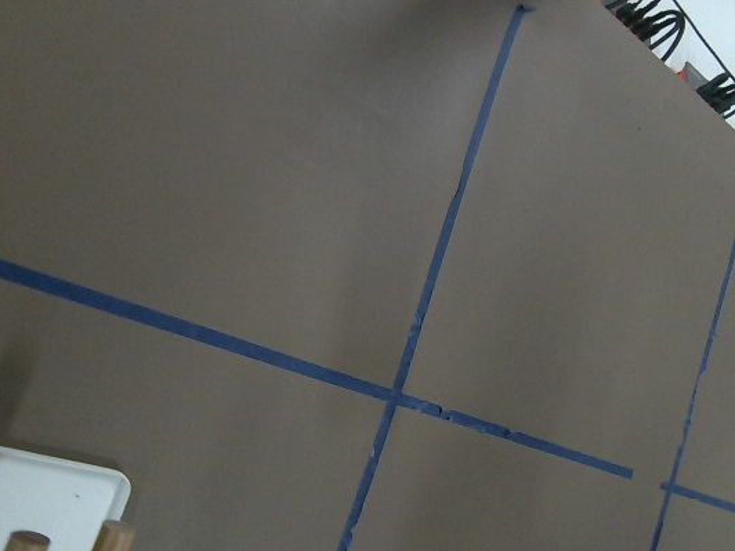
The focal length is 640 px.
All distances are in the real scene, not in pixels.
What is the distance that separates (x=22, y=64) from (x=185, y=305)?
0.524ft

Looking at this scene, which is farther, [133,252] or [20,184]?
[133,252]

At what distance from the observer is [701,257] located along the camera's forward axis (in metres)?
0.70

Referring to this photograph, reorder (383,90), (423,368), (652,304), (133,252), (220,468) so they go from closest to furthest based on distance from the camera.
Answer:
(133,252), (220,468), (383,90), (423,368), (652,304)

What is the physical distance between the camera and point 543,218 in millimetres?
565

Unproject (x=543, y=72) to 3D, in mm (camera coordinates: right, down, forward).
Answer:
(151, -174, 557)

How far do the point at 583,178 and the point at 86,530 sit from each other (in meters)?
0.49

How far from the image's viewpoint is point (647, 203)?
0.65 m

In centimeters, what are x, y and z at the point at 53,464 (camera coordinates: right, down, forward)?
(-17.7, 10.7, 35.7)

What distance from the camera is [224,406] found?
0.41 metres

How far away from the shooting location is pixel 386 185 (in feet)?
1.56

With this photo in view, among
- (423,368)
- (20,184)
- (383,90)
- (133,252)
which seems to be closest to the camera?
(20,184)

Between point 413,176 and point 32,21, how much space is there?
26.5 cm

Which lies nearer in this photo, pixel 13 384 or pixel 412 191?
pixel 13 384

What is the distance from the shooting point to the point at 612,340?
2.051 feet

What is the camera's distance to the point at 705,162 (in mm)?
697

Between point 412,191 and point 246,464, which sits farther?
point 412,191

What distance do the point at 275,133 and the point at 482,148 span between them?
18.3cm

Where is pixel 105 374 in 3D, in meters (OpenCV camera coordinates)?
(-0.153, 0.058, 0.373)

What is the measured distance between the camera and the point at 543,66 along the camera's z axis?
1.828 ft

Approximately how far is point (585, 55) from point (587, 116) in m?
0.05

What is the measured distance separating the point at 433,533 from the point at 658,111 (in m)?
0.46

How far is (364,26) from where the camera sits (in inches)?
18.07
